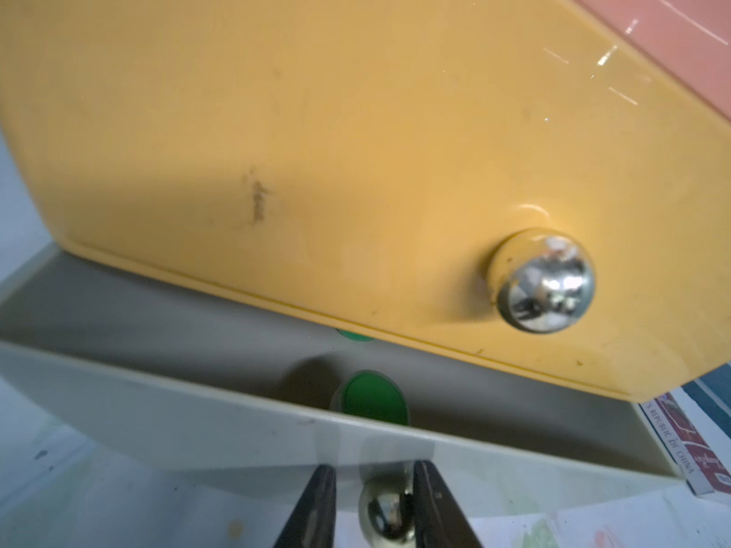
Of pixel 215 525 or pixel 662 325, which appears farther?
pixel 215 525

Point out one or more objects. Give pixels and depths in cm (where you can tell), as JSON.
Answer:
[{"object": "green paint can", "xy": [374, 399]}, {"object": "red booklet", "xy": [691, 446], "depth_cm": 27.1}]

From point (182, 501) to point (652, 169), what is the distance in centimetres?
18.2

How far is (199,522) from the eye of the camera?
121mm

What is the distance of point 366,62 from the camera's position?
0.052 meters

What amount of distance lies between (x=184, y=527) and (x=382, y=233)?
0.449 feet

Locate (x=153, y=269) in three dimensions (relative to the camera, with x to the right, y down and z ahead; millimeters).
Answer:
(-50, -1, 75)

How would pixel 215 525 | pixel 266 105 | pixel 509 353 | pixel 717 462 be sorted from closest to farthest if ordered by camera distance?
pixel 266 105
pixel 509 353
pixel 215 525
pixel 717 462

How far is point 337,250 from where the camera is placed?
0.071m

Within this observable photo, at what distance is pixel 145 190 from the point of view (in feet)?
0.210

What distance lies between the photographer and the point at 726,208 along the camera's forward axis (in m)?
0.066

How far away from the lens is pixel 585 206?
0.065 m

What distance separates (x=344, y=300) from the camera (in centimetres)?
8.0

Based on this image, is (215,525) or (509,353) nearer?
(509,353)

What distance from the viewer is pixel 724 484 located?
9.92 inches

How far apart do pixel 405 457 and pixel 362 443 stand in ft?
0.050

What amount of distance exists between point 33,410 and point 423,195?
17.4cm

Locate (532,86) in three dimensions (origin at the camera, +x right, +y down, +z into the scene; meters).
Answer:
(0.028, -0.029, 0.053)
